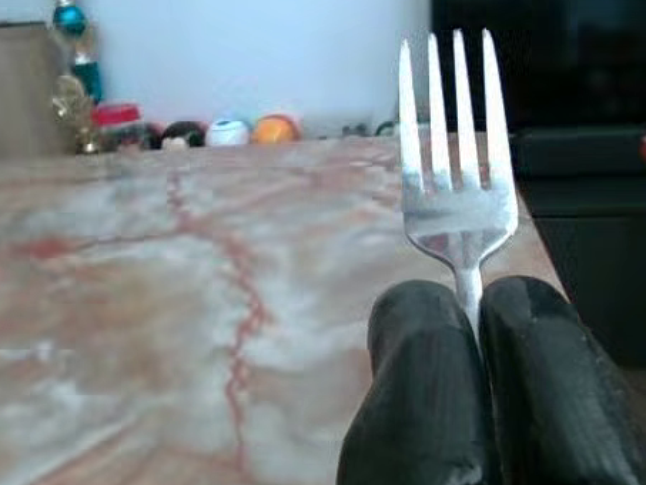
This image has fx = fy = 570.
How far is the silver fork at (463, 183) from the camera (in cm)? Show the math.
Real size ≈ 2.3 cm
Opposite edges: (403, 191), (512, 177)
Size in the image = √((512 - 403)² + (191 - 177)²) = 110 px
Distance from the camera = focal length × real size / size in the image = 570 × 2.3 / 110 = 11.9 cm
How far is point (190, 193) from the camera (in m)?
0.607
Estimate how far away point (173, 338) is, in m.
0.343
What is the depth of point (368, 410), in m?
0.071
